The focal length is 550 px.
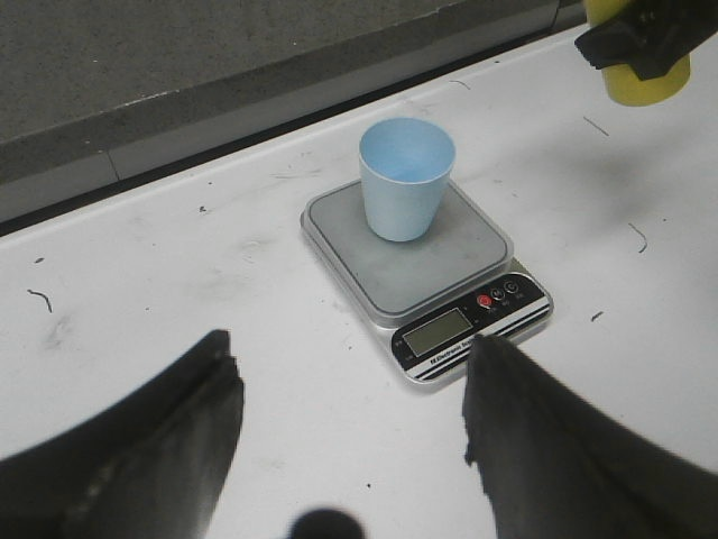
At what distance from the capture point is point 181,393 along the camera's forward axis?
0.090m

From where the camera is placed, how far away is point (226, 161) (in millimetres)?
584

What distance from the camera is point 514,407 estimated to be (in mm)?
96

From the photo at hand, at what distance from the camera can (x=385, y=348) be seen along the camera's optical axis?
0.428 m

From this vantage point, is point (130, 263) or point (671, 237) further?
point (671, 237)

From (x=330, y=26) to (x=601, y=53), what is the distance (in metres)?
0.286

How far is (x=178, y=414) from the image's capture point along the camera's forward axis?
87 millimetres

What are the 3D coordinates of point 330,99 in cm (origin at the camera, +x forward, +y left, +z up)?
(62.6, 3.4, 16.5)

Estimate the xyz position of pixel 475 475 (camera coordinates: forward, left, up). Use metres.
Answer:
(0.385, -0.080, -0.161)

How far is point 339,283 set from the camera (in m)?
0.486

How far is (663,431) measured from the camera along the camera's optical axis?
409 millimetres

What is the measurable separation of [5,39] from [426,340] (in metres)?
0.441

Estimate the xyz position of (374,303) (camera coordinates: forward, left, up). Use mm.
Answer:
(431, -11, -46)

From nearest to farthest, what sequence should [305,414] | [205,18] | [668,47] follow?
1. [668,47]
2. [305,414]
3. [205,18]

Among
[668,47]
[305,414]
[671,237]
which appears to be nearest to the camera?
[668,47]

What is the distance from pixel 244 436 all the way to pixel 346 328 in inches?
4.54

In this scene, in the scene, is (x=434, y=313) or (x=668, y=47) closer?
(x=668, y=47)

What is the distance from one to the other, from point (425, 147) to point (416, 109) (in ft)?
0.709

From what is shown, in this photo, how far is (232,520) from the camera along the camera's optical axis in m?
0.364

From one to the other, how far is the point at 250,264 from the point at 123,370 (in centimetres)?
13.4

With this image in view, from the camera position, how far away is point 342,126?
0.625 metres

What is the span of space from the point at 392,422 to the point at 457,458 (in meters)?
0.052

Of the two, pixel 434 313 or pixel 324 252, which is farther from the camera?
pixel 324 252
